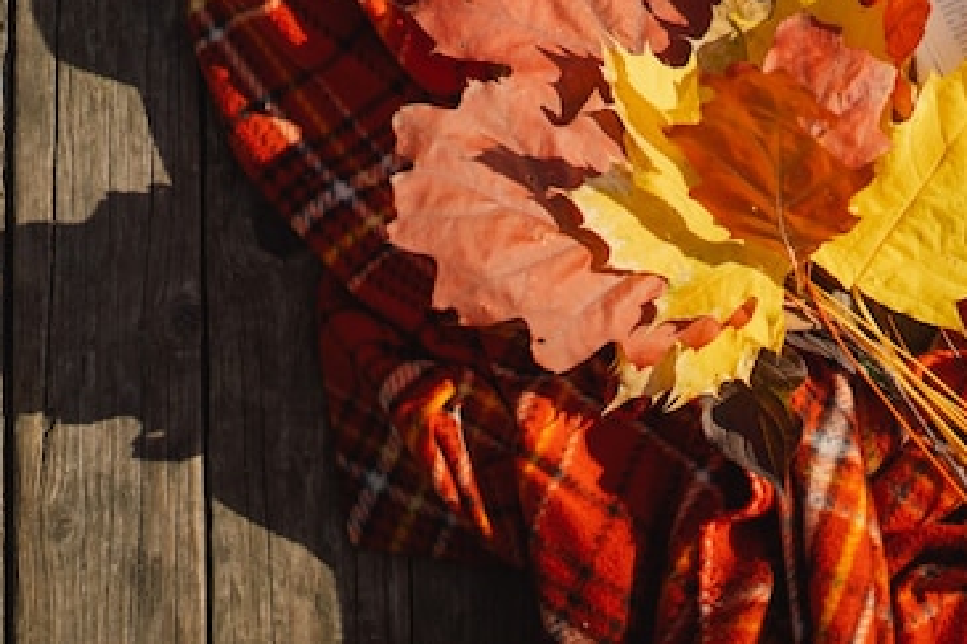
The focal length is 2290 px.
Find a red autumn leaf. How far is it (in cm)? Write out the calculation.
Pixel: (769, 162)
Edge pixels: (708, 75), (822, 239)
Span in pixels = √((822 - 708)² + (239 - 75)²) = 200 px
True span ≈ 8.4 cm
Depth = focal length · true span / span in pixels = 2290 · 8.4 / 200 = 96.2 cm
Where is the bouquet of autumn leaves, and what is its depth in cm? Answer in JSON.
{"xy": [713, 160], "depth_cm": 97.3}
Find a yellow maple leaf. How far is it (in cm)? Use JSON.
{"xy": [952, 197], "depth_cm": 98.9}
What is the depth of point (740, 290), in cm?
97.8
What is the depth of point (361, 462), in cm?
111.0
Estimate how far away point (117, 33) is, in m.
1.149
